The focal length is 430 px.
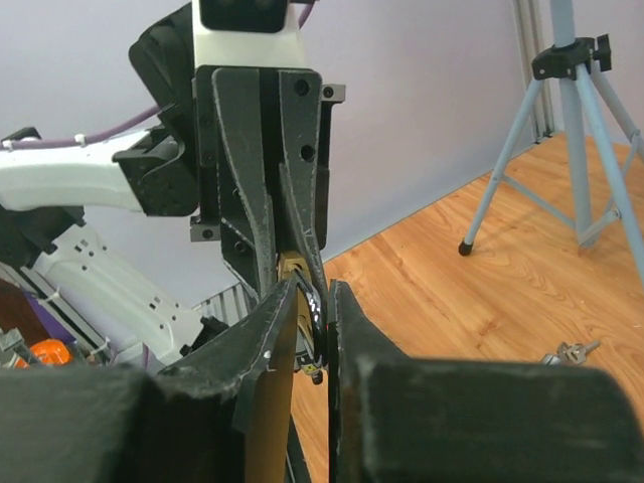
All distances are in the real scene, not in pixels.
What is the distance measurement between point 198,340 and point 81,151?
26.8 centimetres

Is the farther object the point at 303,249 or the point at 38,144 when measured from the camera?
the point at 38,144

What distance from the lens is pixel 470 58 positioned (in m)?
0.82

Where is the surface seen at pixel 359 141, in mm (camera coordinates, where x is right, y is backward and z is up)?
(73, -832, 193)

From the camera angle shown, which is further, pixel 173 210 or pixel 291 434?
pixel 291 434

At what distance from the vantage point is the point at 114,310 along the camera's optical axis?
0.50 m

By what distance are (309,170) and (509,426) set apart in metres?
0.18

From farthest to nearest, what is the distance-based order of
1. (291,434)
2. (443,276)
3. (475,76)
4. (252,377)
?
1. (475,76)
2. (443,276)
3. (291,434)
4. (252,377)

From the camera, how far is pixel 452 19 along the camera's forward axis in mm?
782

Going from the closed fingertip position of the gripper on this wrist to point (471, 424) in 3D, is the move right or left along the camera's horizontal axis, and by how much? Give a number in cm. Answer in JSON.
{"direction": "right", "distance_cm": 1.6}

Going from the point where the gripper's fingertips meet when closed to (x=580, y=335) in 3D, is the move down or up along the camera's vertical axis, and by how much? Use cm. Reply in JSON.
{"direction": "down", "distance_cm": 9.3}

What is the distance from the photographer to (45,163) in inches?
14.89

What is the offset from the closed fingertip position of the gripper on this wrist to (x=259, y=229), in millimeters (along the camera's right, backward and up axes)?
(-22, -37, 22)

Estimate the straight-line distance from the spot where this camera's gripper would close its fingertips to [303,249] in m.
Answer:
0.04

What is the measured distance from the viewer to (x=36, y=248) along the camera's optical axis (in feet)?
1.48

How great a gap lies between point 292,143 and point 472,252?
0.55m

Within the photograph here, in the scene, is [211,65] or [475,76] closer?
[211,65]

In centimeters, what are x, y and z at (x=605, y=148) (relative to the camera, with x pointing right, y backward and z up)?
(28.5, -42.9, 9.4)

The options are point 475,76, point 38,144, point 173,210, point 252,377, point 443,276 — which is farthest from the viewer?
point 475,76

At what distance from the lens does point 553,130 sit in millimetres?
913

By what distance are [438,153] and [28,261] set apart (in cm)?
73.1

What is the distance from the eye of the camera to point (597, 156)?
0.76m

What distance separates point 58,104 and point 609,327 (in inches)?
32.28

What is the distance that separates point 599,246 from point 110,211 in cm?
77.9

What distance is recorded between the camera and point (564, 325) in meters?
0.52

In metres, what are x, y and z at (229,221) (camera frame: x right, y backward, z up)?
(-0.047, -0.222, 0.010)

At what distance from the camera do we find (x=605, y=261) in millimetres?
572
